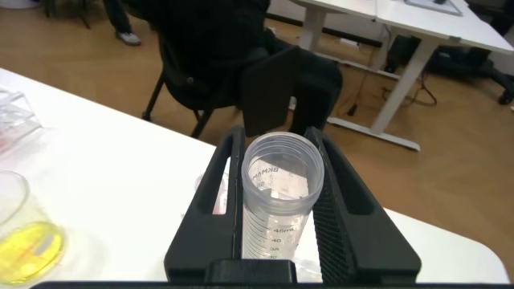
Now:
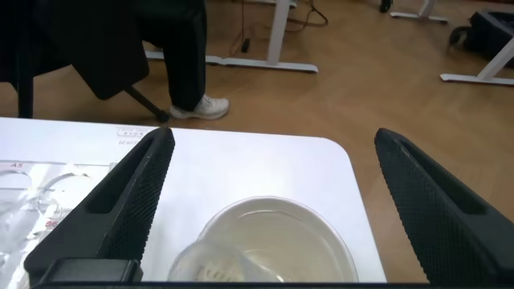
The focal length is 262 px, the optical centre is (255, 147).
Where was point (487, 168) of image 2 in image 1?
out of view
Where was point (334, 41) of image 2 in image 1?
[441, 123]
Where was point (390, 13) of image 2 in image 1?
[510, 106]
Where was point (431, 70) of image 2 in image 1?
out of view
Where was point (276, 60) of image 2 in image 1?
[381, 130]
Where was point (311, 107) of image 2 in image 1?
[407, 184]
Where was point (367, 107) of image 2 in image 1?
[468, 200]
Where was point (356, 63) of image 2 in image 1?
[462, 151]
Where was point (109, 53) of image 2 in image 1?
[267, 106]
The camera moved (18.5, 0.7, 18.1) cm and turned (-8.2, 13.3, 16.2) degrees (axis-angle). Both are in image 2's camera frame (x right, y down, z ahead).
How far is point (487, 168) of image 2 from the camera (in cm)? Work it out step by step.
Same point in image 1: out of view, so can't triangulate
Depth by eye ≈ 128.1 cm
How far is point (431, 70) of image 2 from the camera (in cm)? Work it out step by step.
Same point in image 1: out of view, so can't triangulate
Depth by eye ≈ 179.1 cm
